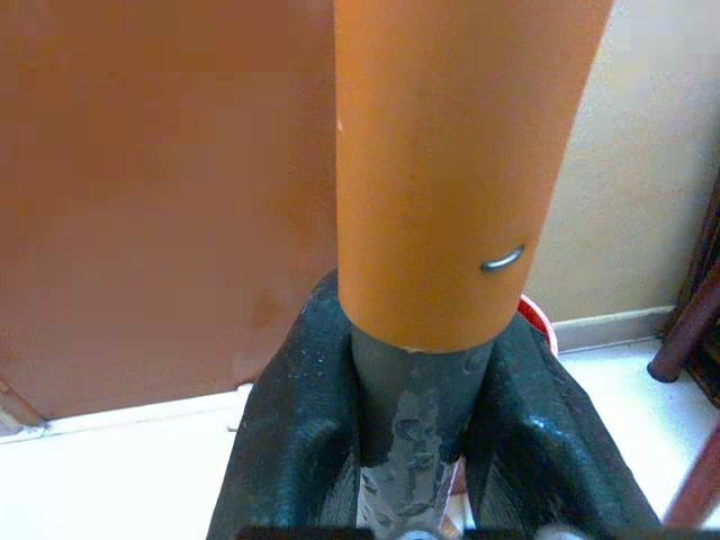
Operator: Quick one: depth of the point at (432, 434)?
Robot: That's 7.0 centimetres.
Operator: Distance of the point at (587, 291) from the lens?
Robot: I'd say 87.8 centimetres.
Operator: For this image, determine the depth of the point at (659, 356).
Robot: 87.8 centimetres from the camera.
